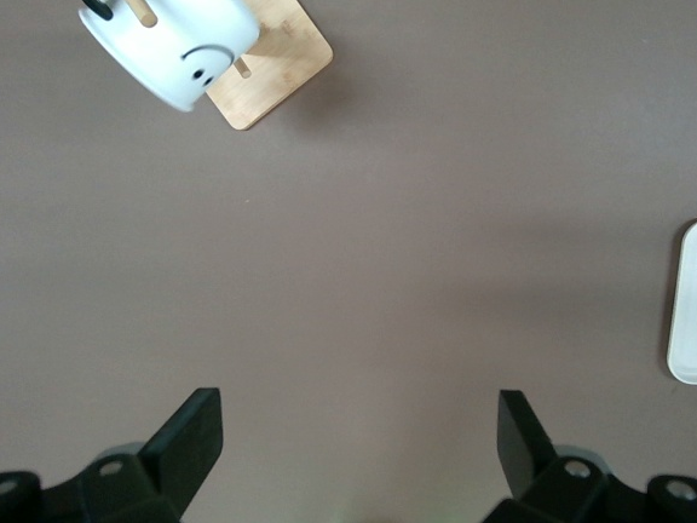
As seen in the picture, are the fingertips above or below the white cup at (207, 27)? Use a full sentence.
In the picture, the fingertips are below the white cup at (207, 27).
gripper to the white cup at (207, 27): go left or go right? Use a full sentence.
With respect to the fingers, the white cup at (207, 27) is located on the left.
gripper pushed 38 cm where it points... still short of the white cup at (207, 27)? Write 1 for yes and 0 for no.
0
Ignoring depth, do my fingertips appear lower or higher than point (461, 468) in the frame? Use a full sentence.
In the frame, the fingertips appear higher than point (461, 468).
